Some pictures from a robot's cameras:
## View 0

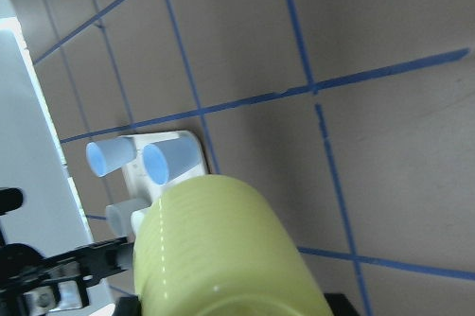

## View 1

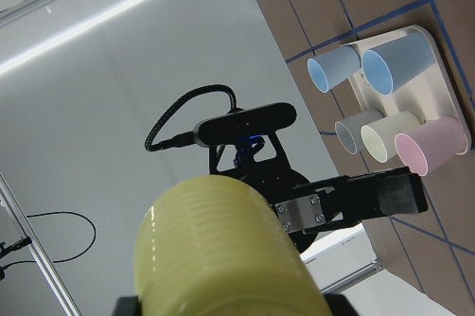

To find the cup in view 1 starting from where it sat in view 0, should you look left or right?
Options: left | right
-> right
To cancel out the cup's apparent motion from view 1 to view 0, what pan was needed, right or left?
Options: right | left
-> left
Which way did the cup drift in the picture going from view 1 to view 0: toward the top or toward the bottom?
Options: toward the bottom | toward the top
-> toward the bottom
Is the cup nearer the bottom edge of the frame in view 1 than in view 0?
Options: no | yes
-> no
